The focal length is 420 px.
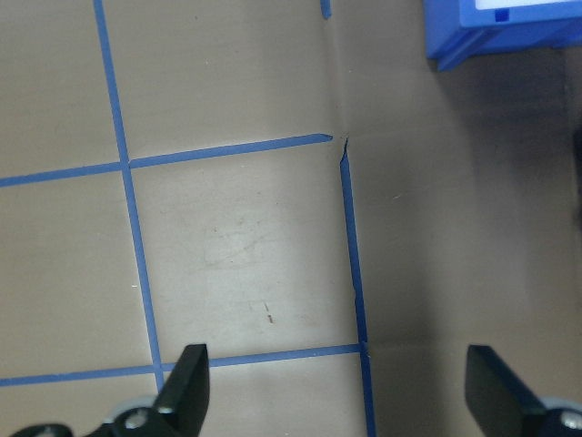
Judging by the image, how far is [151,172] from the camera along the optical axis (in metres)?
0.47

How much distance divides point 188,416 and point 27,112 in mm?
477

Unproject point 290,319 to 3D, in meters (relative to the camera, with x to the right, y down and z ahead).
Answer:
(-0.005, 0.113, 0.477)

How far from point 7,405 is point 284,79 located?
50.7 centimetres

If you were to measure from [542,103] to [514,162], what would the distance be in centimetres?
6.7

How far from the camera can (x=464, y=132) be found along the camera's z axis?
0.45 m

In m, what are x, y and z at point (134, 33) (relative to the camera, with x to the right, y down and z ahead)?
(-0.174, -0.202, 0.456)

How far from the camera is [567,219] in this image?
1.478 feet

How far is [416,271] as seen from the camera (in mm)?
464

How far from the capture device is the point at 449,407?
1.564 ft

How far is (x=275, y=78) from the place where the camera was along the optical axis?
0.45 metres

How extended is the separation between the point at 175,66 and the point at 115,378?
1.198 ft

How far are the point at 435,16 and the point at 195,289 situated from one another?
1.241 feet

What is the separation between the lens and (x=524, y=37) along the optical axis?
0.38m

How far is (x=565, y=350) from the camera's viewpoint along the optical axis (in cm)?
46.3

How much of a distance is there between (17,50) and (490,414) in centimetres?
55.7

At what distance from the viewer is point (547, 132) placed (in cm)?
44.3

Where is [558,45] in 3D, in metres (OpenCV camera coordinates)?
(0.268, -0.176, 0.425)
